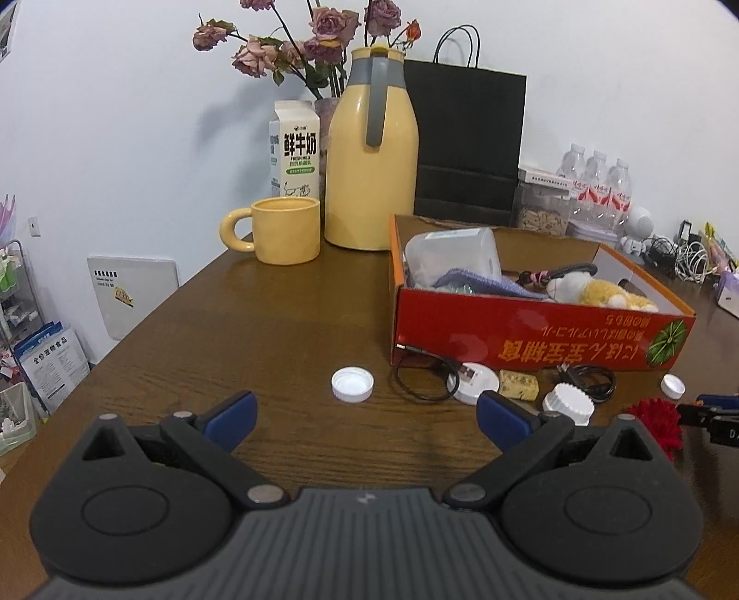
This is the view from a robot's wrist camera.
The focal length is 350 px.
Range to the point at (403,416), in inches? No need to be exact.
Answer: 9 in
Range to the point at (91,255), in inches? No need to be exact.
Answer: 35 in
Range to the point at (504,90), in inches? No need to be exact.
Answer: 19 in
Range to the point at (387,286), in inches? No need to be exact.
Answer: 16 in
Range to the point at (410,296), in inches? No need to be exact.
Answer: 9 in
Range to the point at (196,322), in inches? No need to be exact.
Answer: 12 in
